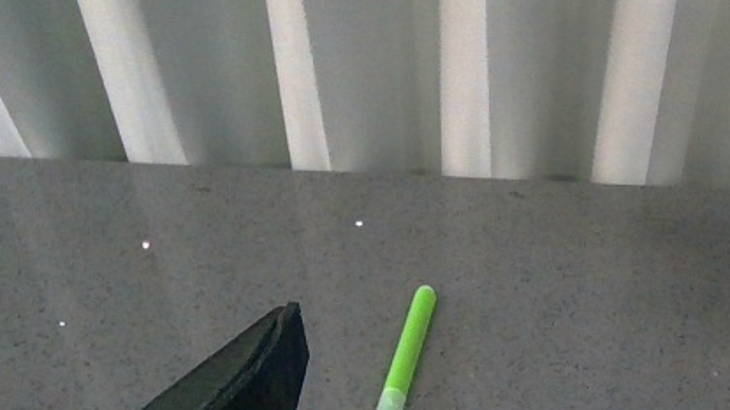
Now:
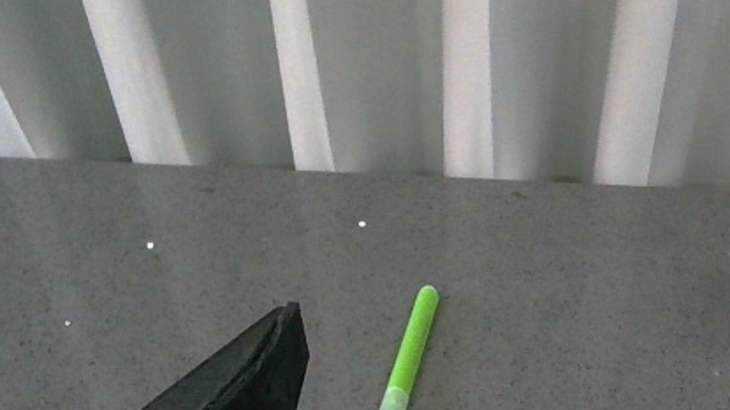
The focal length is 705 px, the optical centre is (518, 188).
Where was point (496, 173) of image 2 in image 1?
[494, 172]
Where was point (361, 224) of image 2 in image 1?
[358, 223]
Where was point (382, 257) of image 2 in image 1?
[379, 257]
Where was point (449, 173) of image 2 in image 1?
[446, 172]
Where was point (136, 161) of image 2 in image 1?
[132, 160]
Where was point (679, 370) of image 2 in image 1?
[677, 370]
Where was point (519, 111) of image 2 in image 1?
[517, 110]
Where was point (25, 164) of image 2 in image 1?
[20, 164]
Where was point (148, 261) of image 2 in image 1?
[144, 261]
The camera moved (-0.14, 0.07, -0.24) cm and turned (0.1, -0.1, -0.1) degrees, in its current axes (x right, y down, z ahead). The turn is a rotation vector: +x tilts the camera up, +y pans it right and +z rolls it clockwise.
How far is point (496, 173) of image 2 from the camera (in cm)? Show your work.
In image 1: (494, 172)
Lens distortion: small
Corrected for the turn = (494, 172) rotated by (-0.1, 0.1, 0.1) degrees = (495, 173)
Parallax in x = 495 - 496 = -1 px, too small to triangulate
Depth ~ 66.7 cm
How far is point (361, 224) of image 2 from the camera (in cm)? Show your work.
In image 1: (358, 223)
Lens distortion: small
Corrected for the turn = (358, 223) rotated by (-0.1, 0.1, 0.1) degrees = (359, 224)
Parallax in x = 359 - 361 = -2 px, too small to triangulate
Depth ~ 59.8 cm
